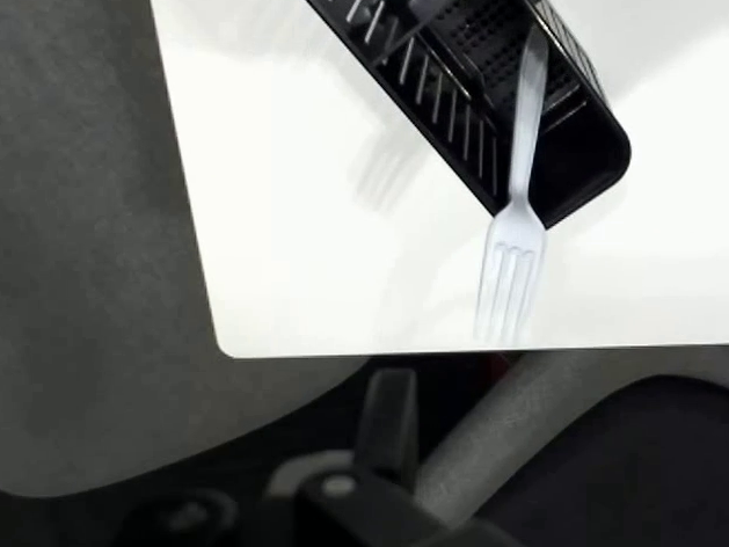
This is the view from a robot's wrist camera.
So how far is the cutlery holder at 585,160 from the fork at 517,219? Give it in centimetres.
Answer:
4.3 centimetres.
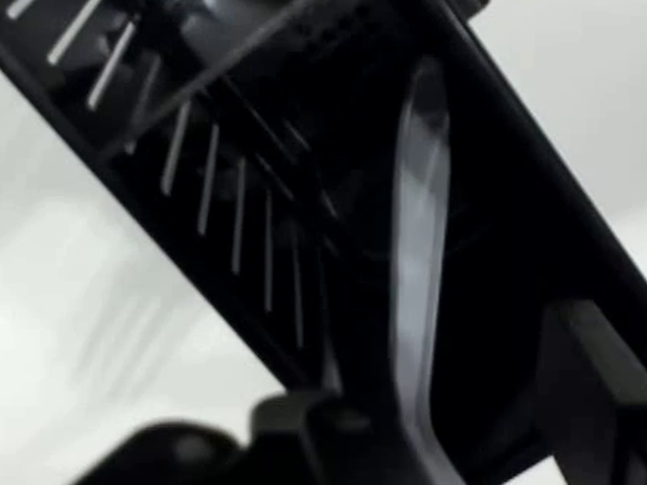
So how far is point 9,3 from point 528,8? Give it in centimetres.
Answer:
15.1 centimetres.
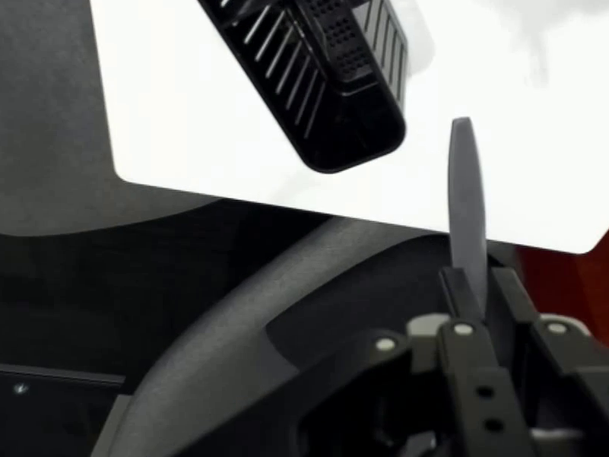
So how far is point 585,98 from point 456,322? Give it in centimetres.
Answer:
32.0 centimetres.
